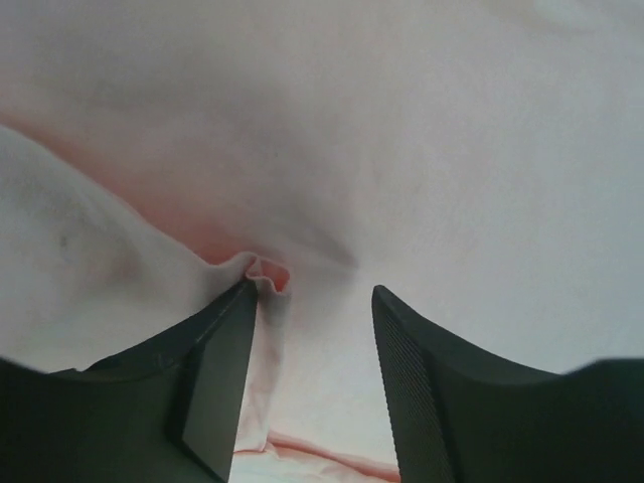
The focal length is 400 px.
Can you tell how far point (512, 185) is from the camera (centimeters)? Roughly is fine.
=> Around 16 cm.
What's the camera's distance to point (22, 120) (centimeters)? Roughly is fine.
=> Around 11 cm.
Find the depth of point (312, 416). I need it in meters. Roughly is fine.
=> Around 0.21 m.
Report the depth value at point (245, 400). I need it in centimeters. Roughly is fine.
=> Around 19 cm.
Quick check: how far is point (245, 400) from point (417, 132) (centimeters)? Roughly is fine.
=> Around 14 cm.
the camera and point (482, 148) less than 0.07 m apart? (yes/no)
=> No.
